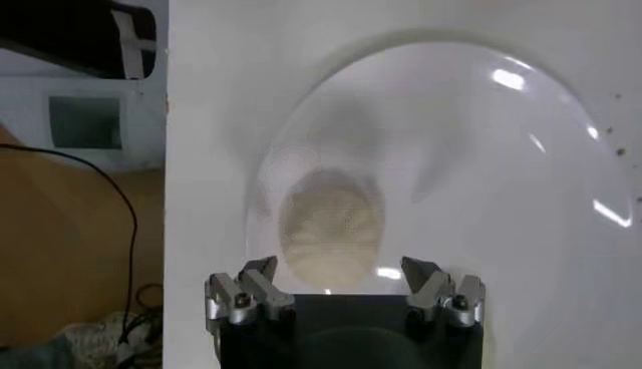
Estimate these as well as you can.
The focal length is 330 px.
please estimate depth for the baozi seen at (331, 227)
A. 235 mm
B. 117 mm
A
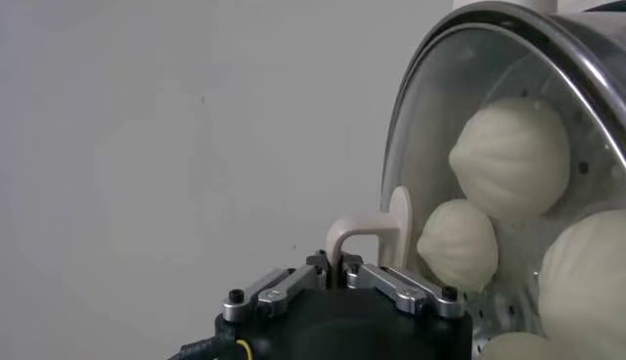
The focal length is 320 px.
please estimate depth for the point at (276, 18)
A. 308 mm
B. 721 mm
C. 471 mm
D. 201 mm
C
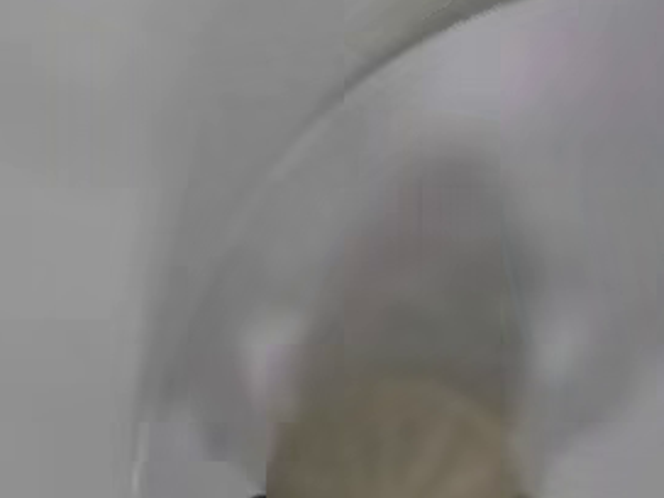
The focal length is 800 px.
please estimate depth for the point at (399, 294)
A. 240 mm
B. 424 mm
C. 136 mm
A
